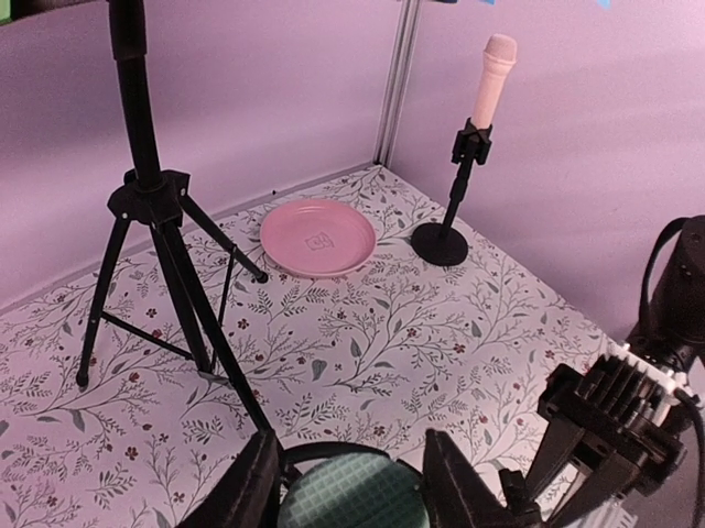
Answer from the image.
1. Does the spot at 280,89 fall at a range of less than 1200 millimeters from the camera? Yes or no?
Yes
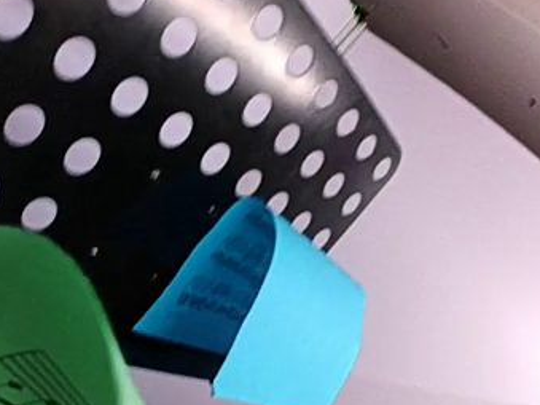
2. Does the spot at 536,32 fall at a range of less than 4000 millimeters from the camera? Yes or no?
Yes
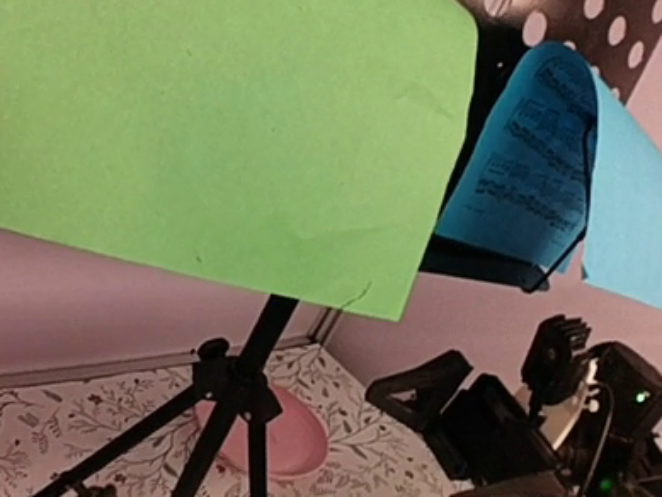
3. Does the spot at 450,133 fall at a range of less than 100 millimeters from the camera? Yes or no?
No
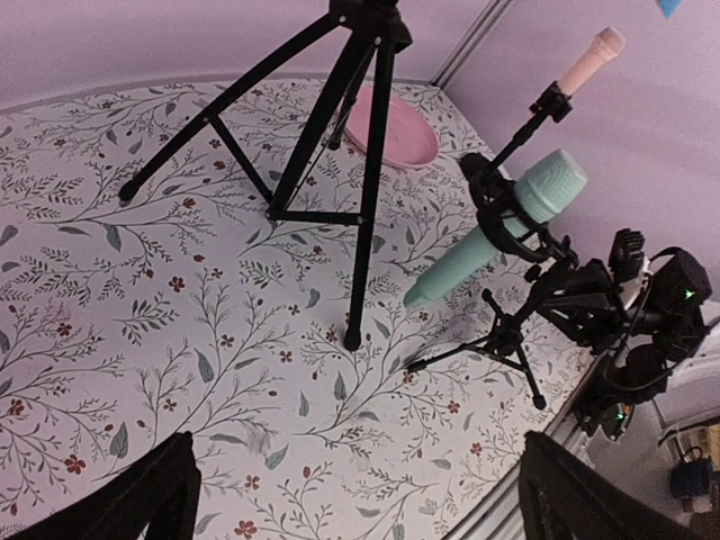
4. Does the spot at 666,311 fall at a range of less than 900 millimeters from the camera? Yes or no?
Yes
